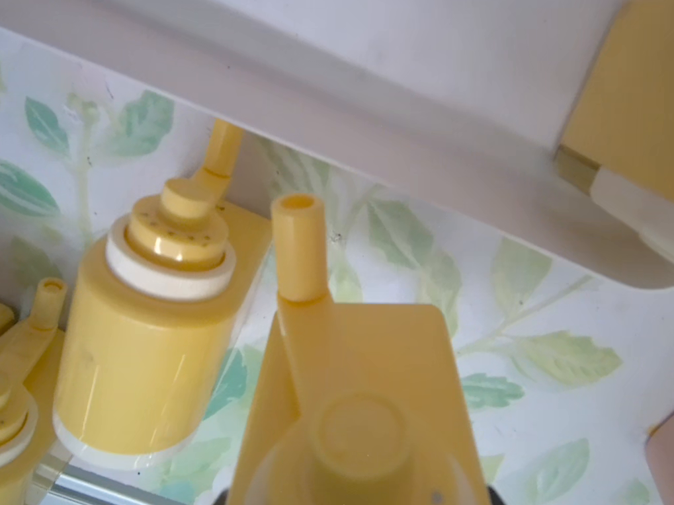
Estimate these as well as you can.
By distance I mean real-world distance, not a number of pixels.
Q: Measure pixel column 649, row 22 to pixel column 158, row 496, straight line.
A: about 32.8 centimetres
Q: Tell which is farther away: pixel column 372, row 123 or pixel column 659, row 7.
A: pixel column 372, row 123
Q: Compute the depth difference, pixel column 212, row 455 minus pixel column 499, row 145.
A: about 8.7 centimetres
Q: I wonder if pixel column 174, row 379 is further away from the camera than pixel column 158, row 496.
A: no
